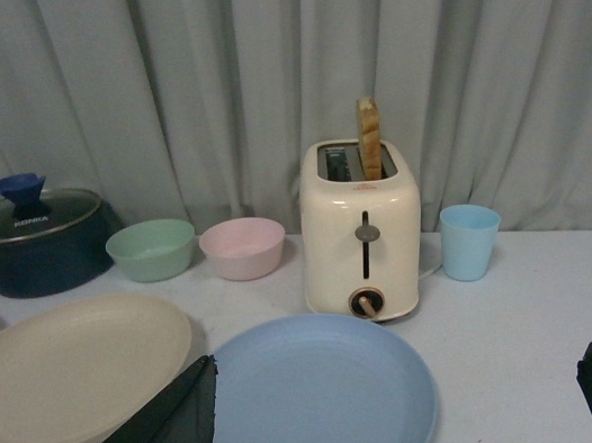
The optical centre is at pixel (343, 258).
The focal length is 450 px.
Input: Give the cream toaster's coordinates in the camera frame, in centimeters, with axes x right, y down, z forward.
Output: (1.6, -3.6, 44.7)
